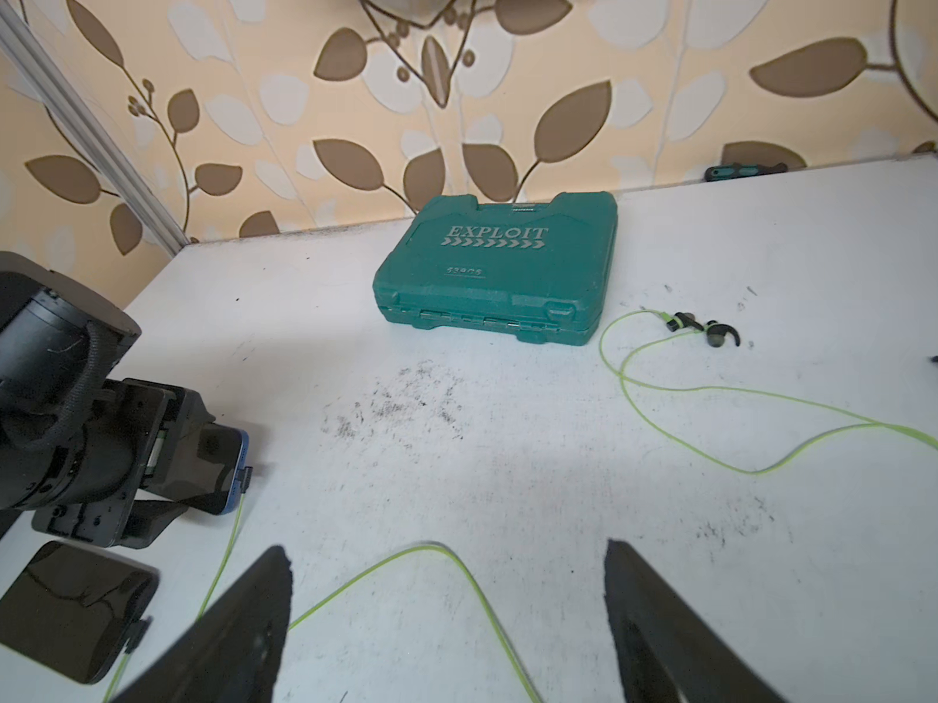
Looking through the camera, the teal toolbox is about 41 cm away.
The length of the teal toolbox is about 25 cm.
